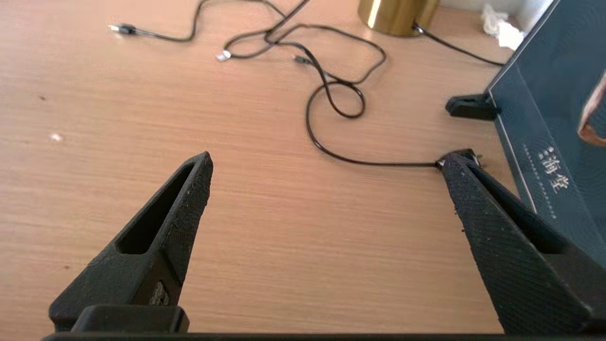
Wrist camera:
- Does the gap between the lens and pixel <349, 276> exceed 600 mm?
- No
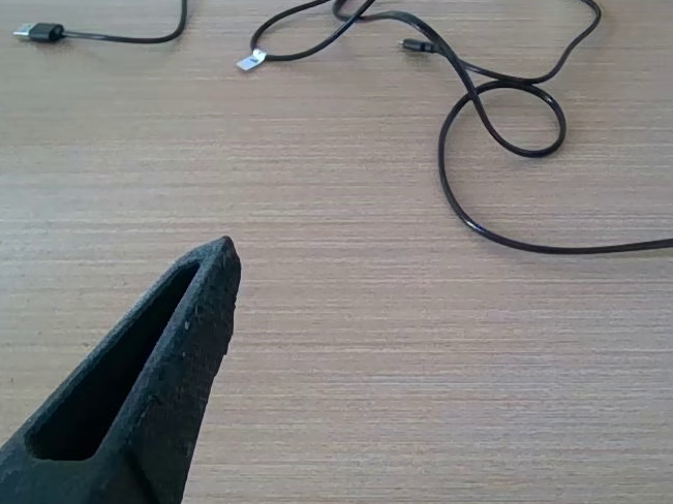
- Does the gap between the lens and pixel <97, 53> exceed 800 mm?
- No
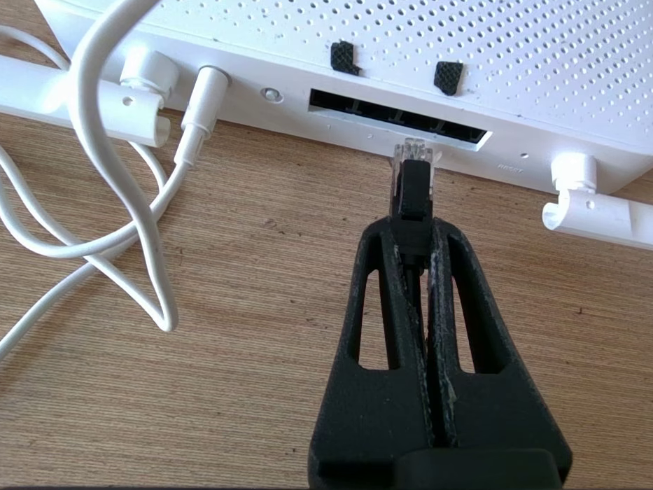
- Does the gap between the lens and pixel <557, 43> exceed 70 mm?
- Yes
